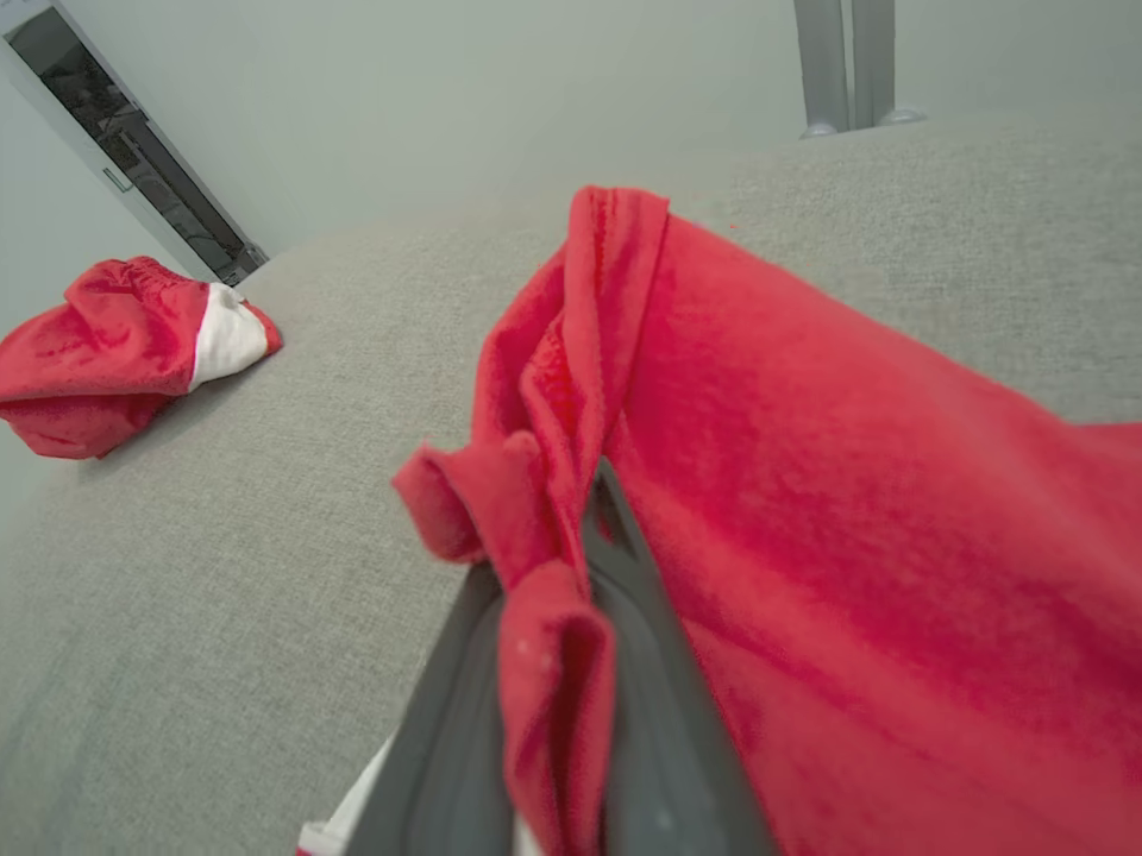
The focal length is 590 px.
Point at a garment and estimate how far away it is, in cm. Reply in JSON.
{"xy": [151, 331], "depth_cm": 34.6}
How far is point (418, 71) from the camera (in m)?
0.70
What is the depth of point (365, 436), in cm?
26.4
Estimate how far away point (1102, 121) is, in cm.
22.3
